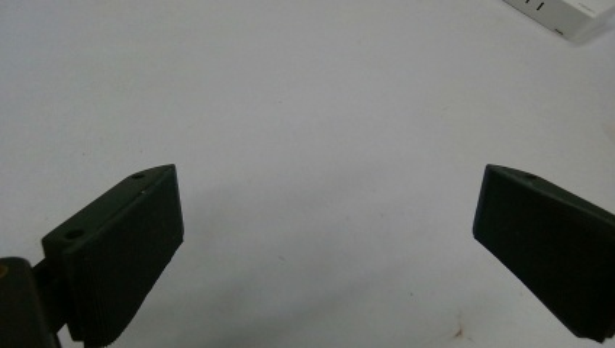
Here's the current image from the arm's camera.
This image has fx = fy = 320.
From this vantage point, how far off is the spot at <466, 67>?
23.5 centimetres
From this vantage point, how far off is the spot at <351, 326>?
13.0 centimetres
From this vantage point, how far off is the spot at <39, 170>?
14.5 centimetres
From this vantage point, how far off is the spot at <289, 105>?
18.5 centimetres
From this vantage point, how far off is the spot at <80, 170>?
14.8 centimetres
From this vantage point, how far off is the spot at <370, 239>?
15.2 centimetres
